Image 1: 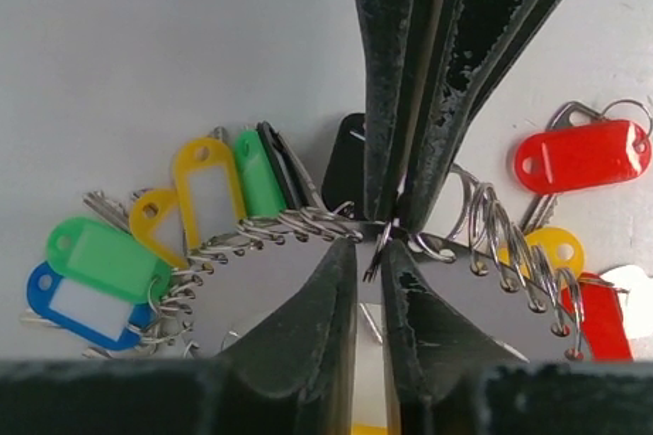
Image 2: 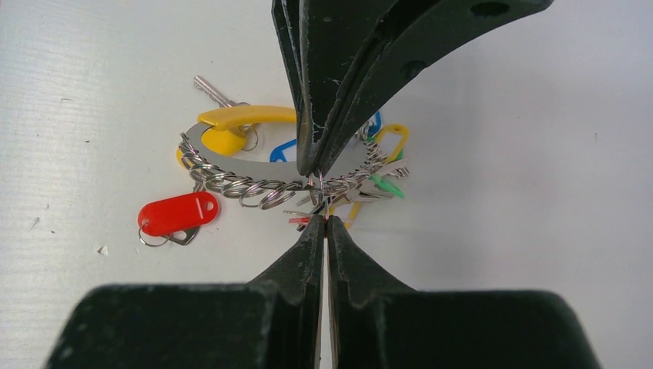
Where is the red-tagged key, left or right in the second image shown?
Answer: left
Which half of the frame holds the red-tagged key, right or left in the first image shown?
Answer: right
